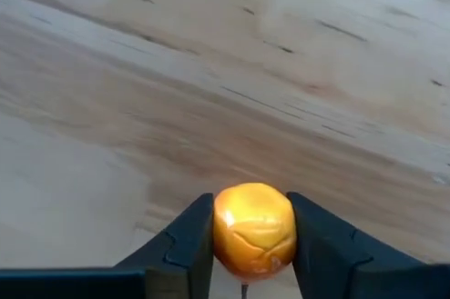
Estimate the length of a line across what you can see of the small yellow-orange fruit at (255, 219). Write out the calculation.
Physical size ≈ 3.0 cm
Edge pixels: (255, 183), (255, 280)
Apparent size = 280 - 183 = 97 px
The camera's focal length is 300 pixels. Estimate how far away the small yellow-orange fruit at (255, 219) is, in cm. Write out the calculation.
Distance = focal length · physical size / apparent size = 300 · 3.0 / 97 = 9.3 cm
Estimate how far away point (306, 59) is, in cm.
10.8
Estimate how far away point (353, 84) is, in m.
0.11
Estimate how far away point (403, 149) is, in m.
0.11
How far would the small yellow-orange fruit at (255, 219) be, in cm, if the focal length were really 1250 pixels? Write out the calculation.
Distance = focal length · physical size / apparent size = 1250 · 3.0 / 97 = 38.7 cm
